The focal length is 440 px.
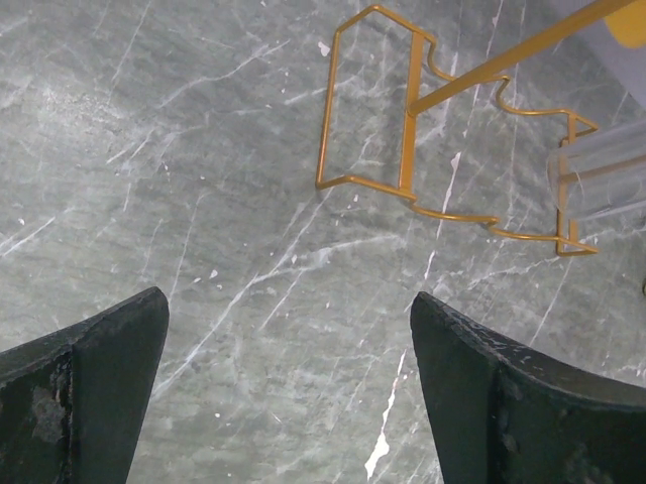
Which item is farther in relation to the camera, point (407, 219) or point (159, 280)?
point (407, 219)

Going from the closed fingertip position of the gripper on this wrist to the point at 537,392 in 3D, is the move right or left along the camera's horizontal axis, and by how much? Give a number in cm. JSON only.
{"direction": "right", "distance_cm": 4.6}

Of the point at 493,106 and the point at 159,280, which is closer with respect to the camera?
the point at 159,280

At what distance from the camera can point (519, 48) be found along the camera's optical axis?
0.910 feet

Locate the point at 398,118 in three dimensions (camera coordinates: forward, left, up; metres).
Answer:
(0.422, -0.072, 0.119)

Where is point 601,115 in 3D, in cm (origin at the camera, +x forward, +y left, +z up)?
(61.2, -38.3, 17.5)

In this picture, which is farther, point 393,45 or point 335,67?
point 393,45

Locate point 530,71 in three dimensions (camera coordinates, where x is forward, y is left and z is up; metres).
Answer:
(0.538, -0.252, 0.208)

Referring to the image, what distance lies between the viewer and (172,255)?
0.994ft

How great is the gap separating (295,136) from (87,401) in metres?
0.298

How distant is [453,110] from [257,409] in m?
0.352

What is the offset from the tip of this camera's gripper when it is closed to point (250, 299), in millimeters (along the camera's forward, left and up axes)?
(181, 43, -26)

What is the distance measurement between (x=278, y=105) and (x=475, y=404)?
310 mm

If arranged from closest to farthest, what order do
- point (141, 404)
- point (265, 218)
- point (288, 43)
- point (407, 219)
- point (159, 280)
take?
point (141, 404) → point (159, 280) → point (265, 218) → point (288, 43) → point (407, 219)

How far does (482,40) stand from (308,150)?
276 mm

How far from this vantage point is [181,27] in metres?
0.321

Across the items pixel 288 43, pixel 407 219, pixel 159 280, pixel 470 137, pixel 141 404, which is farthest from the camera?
pixel 470 137

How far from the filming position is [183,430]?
29.6cm

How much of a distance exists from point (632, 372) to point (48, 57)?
2.407 feet

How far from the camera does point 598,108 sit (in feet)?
2.001

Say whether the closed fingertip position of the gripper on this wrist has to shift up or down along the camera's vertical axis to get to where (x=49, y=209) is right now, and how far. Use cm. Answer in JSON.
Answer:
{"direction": "up", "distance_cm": 3.9}

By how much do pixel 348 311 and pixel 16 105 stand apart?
28.0 centimetres

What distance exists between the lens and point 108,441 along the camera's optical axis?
0.336 ft

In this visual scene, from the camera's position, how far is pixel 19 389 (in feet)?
0.230

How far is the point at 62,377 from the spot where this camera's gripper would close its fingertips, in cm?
7.7

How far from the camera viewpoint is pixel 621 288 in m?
0.598

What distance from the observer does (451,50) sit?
1.543 feet
